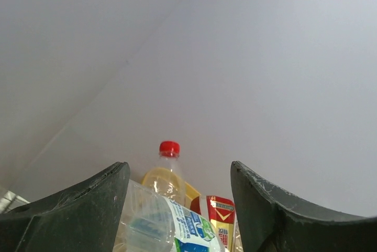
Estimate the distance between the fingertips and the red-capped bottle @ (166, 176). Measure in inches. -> 8.3
